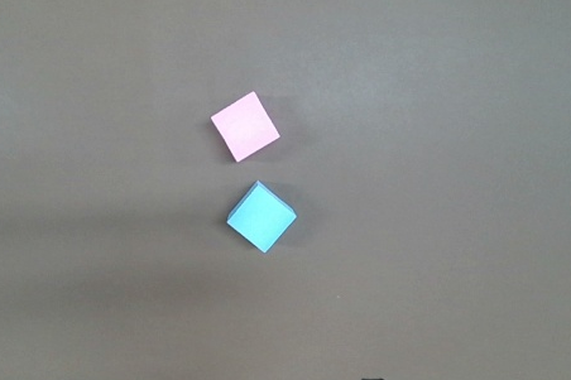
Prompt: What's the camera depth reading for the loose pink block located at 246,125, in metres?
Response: About 0.572 meters.

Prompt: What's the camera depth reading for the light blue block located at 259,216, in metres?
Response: About 0.589 meters.

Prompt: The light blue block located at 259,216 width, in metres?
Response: About 0.064 meters.

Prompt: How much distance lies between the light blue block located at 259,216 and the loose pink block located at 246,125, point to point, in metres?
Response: About 0.109 meters.

